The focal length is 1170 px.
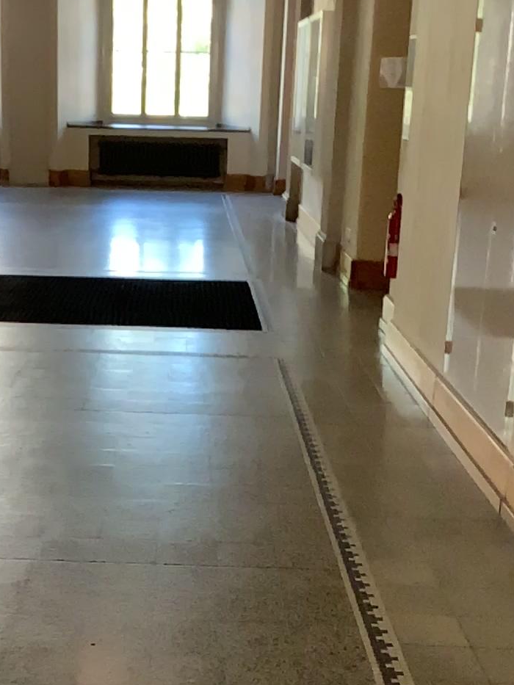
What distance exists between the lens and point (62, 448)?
4.74 meters

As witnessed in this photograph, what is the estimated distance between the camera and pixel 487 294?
187 inches

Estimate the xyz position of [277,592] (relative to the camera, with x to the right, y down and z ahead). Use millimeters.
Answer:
(64, 776, 3640)

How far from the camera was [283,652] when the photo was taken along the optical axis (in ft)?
10.6

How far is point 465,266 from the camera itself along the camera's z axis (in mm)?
4879

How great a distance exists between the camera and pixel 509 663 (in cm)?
326

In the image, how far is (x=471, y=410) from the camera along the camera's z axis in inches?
186

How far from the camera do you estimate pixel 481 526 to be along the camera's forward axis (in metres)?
4.31

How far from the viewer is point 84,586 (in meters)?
3.60

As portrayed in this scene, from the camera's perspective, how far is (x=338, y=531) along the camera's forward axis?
4.14 meters
